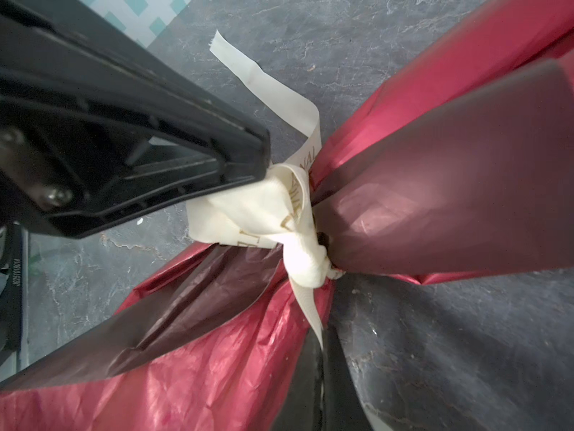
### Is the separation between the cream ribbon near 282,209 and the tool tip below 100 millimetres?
Yes

